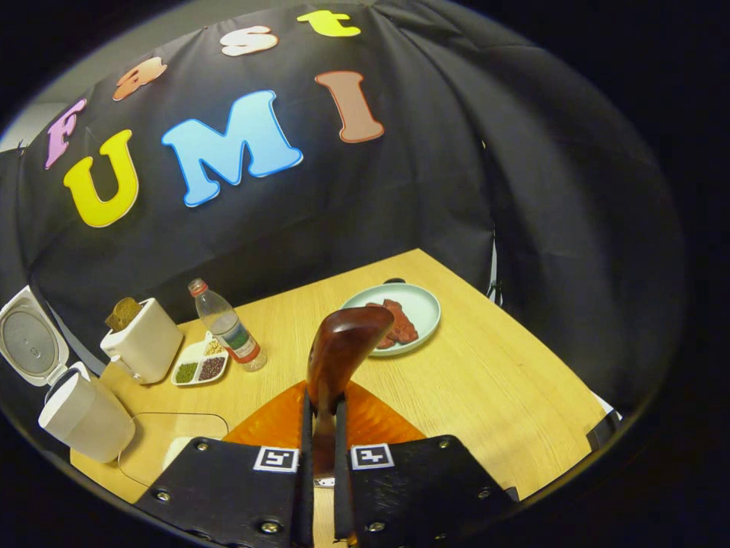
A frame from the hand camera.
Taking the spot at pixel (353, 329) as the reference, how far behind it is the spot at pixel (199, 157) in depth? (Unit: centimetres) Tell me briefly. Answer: by 41.3 cm
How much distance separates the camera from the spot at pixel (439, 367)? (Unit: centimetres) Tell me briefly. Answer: That's 34.8 cm.
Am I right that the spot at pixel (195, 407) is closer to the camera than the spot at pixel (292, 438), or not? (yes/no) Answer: no
